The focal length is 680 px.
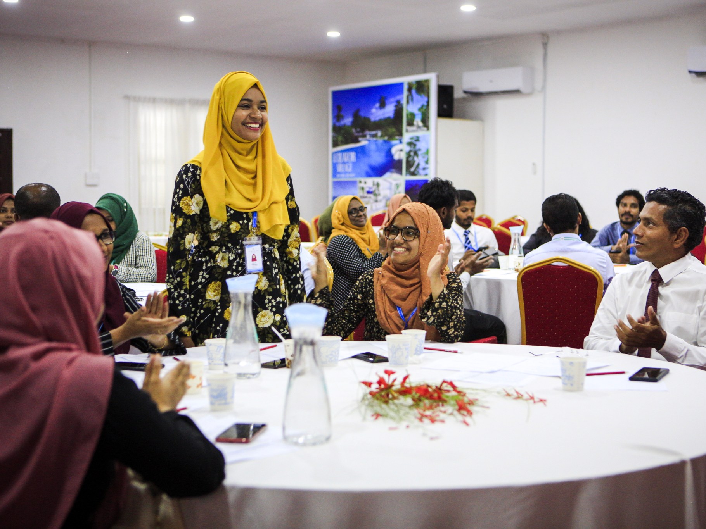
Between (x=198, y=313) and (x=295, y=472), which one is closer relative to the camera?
(x=295, y=472)

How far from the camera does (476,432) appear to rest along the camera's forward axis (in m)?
1.41

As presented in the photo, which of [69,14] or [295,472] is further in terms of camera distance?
[69,14]

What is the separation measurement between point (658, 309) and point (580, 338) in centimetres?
99

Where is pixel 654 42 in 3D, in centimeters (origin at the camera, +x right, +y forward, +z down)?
(350, 787, -257)

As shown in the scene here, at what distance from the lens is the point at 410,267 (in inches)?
108

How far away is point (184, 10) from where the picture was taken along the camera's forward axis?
7.57 metres

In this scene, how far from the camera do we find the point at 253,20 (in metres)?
8.06

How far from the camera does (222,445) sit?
133 cm

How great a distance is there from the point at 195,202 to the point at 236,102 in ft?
1.42

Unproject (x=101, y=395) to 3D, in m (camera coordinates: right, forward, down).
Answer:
(-0.41, 1.10, 0.21)

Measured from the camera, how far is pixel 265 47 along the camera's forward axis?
32.4 ft

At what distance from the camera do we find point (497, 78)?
356 inches

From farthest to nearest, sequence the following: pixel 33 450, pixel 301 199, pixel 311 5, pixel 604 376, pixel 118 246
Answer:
pixel 301 199, pixel 311 5, pixel 118 246, pixel 604 376, pixel 33 450

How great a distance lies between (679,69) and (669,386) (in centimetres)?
704

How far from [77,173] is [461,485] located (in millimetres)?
9296

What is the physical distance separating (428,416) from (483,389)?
31 centimetres

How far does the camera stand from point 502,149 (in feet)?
30.7

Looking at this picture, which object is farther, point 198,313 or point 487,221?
point 487,221

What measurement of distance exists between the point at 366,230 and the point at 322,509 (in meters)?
4.09

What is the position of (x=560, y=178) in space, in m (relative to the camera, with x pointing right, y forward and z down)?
(2.70, 8.82, -1.12)

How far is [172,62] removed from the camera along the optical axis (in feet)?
32.6

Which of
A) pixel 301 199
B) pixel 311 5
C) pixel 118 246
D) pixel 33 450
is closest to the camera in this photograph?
pixel 33 450
